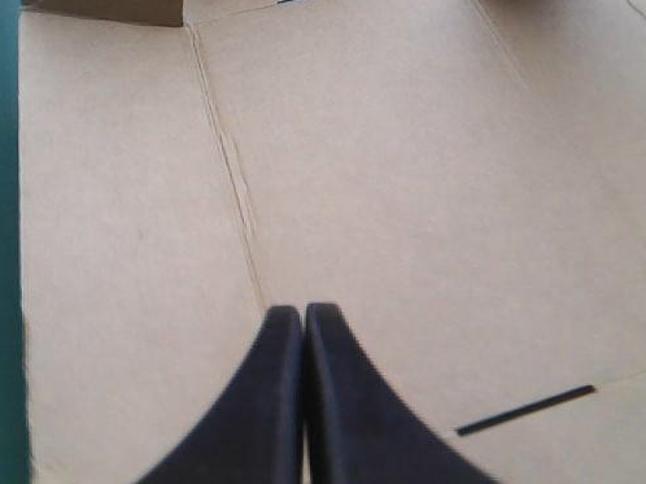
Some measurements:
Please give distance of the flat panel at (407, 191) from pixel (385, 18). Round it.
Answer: Somewhere around 12 cm.
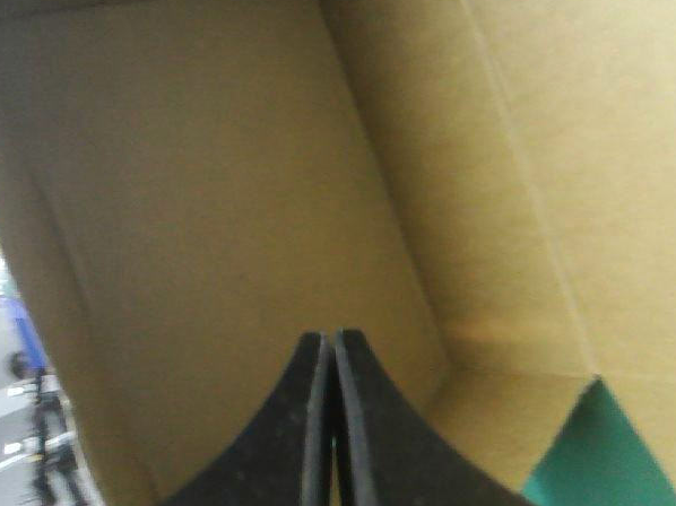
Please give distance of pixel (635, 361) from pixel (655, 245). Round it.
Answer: Somewhere around 6 cm.
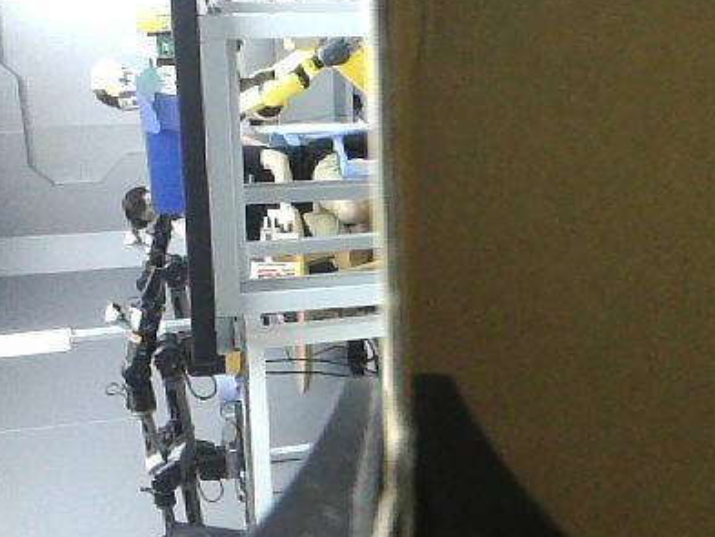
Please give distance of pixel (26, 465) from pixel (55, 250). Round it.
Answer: Somewhere around 159 cm.
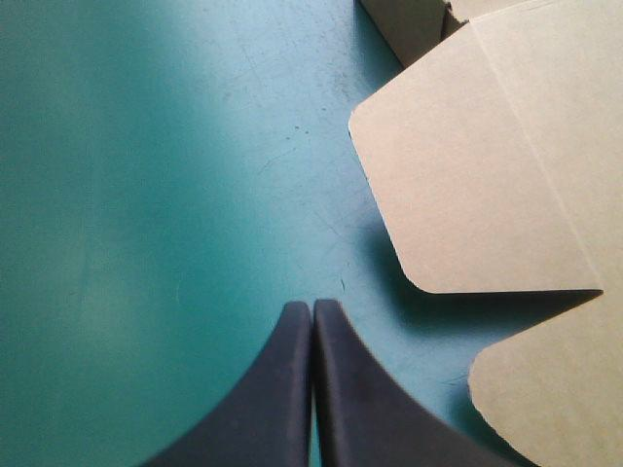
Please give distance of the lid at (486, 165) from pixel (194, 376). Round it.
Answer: Somewhere around 21 cm.
